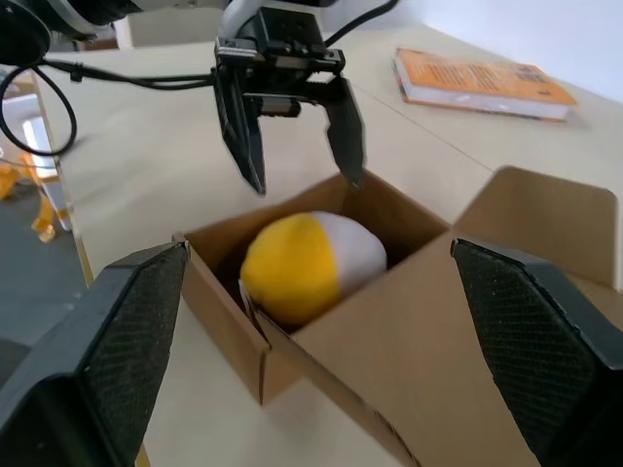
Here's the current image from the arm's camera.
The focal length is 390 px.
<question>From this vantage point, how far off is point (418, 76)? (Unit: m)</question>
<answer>0.562 metres from the camera.</answer>
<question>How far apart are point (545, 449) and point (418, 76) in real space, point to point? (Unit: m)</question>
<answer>roughly 0.577 metres</answer>
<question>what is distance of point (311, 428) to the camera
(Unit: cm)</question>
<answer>I'd say 19.3 centimetres.</answer>
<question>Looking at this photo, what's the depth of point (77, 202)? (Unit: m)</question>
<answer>Depth: 0.328 metres.</answer>
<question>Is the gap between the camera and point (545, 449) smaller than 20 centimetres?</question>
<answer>yes</answer>
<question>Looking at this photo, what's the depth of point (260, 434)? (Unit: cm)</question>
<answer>Somewhere near 19.1 centimetres.</answer>
